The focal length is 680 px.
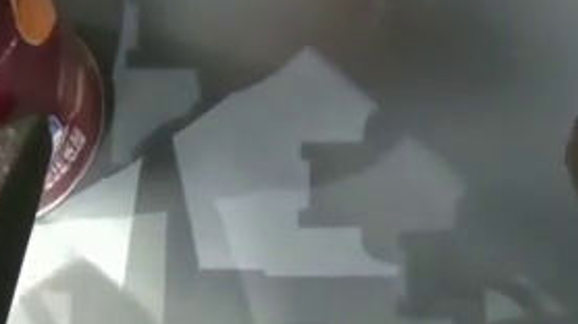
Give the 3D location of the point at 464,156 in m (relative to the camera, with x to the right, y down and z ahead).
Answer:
(0.053, -0.002, 0.210)

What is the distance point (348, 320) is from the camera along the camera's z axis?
0.19 meters

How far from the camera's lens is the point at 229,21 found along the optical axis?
0.691 ft

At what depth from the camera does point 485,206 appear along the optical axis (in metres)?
0.21

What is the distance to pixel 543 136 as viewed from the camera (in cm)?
21.5

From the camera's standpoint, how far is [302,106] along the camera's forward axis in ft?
0.68

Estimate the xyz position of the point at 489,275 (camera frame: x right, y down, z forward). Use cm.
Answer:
(5.9, 3.3, 20.2)

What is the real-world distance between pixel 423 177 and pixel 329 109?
1.38 inches

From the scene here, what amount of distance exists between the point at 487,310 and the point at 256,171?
78mm

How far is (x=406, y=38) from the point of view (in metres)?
0.22

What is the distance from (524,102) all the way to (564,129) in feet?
0.05

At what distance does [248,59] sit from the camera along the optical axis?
20.8 cm

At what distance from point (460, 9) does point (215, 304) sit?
0.12 metres

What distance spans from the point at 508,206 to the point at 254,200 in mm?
77

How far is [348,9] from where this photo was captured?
21.7 centimetres

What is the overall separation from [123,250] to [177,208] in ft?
0.06

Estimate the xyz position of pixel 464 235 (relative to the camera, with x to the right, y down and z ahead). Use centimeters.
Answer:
(5.2, 2.2, 20.4)

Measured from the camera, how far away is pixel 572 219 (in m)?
0.21
